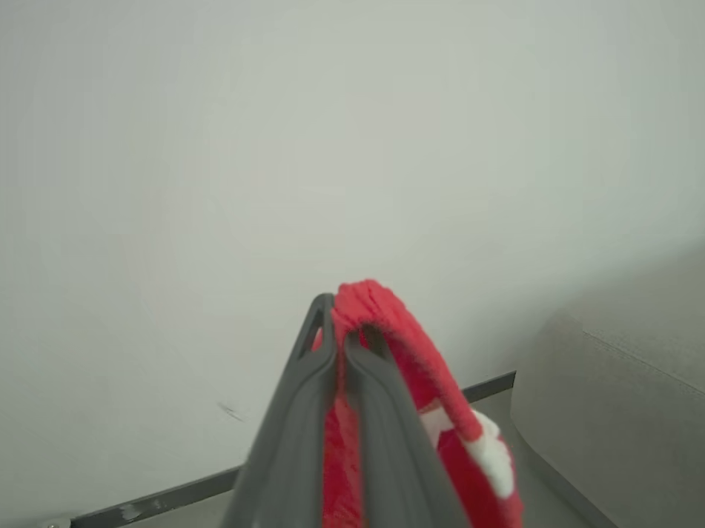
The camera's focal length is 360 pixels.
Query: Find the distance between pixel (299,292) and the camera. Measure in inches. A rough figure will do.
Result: About 25 inches.
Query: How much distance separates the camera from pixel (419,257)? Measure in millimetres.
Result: Depth: 687 millimetres.
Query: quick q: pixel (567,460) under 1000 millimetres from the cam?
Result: Yes
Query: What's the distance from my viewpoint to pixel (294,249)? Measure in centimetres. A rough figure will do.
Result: Roughly 60 centimetres from the viewpoint.
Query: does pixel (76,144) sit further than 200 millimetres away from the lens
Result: Yes
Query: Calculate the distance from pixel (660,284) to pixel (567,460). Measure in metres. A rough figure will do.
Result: 0.32 metres or so.
